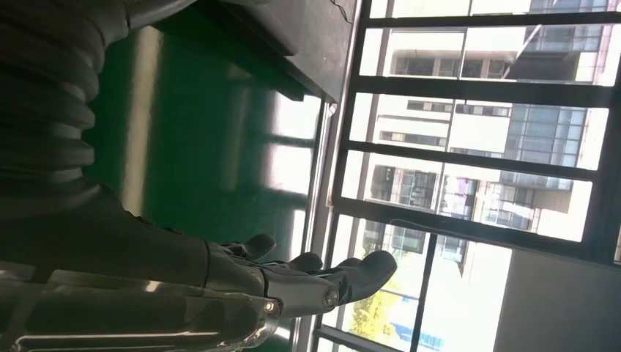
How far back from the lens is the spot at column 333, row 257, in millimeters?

The camera is 3177 millimeters from the spot at column 333, row 257.

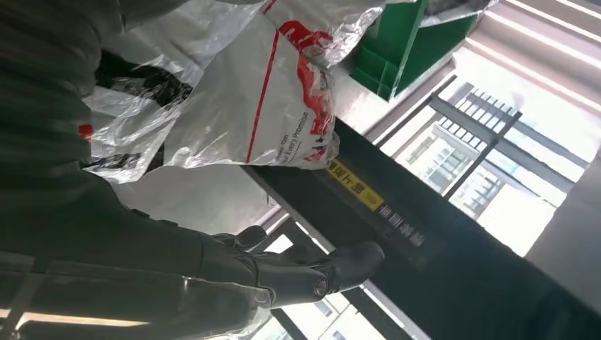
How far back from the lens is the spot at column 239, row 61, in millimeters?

The camera is 264 millimeters from the spot at column 239, row 61.

